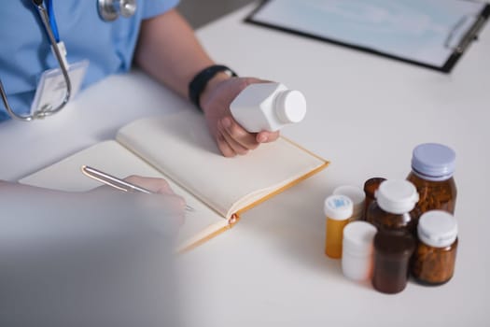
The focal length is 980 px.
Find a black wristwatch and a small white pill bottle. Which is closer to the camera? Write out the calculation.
Black wristwatch: pixel (203, 80), depth ≈ 116.7 cm
Small white pill bottle: pixel (268, 106), depth ≈ 98.5 cm
Depths: 98.5 < 116.7
Closer to the camera: small white pill bottle
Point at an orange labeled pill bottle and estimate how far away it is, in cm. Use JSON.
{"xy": [336, 222], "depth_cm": 92.8}
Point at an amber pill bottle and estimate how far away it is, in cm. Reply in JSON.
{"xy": [434, 177], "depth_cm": 89.8}
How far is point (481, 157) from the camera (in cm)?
106.6
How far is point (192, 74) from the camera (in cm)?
120.1
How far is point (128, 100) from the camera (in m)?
1.206
